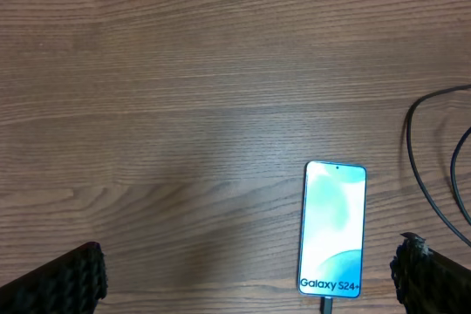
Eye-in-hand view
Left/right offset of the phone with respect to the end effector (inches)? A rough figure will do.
To line the gripper up with the phone, it needs to move 4 inches right.
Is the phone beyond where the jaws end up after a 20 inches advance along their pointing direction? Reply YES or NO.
NO
